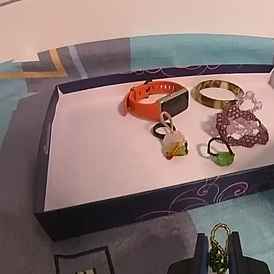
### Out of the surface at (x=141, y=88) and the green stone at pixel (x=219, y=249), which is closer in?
green stone at pixel (x=219, y=249)

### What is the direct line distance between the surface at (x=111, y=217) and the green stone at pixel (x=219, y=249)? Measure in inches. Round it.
3

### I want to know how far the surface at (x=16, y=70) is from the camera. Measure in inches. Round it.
14

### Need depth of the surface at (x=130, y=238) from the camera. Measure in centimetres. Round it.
16

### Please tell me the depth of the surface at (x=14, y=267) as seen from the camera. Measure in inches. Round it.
6

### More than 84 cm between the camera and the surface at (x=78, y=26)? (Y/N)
N

